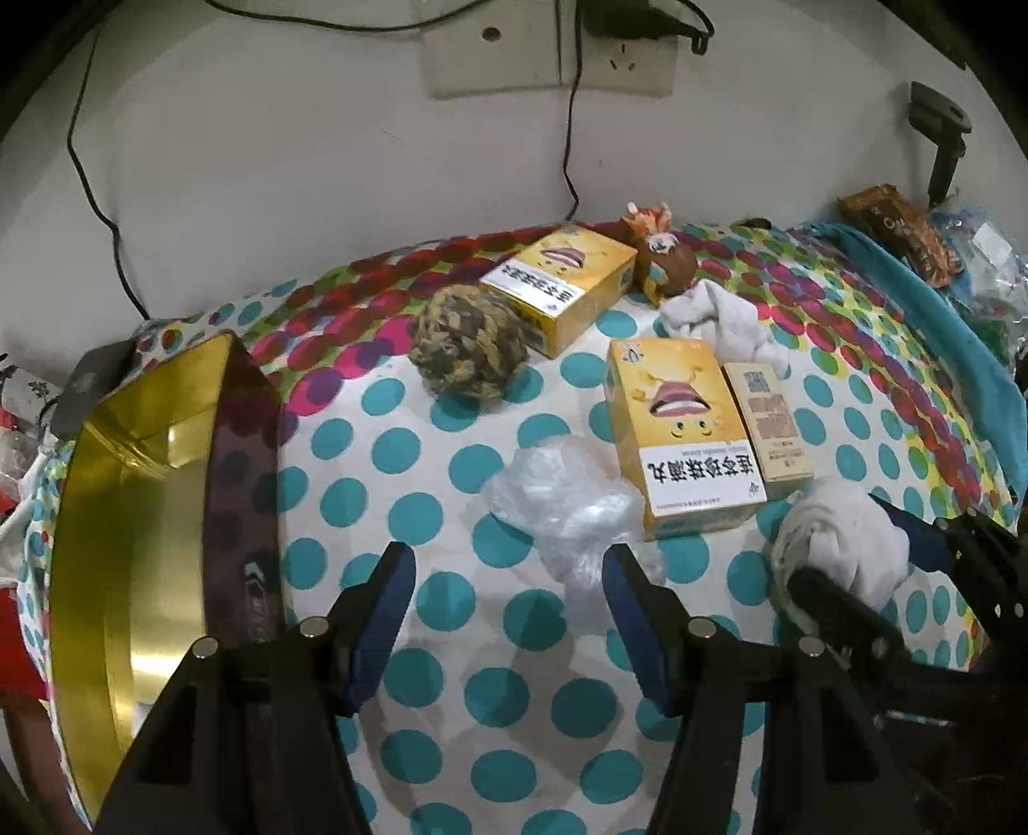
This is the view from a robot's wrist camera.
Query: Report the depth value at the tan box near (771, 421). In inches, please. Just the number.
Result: 5.6
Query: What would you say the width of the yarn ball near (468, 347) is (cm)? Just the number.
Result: 5.1
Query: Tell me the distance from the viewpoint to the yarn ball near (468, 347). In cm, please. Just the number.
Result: 15.8
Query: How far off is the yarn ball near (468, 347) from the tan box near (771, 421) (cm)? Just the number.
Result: 13.4
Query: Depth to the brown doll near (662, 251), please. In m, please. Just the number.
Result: 0.201
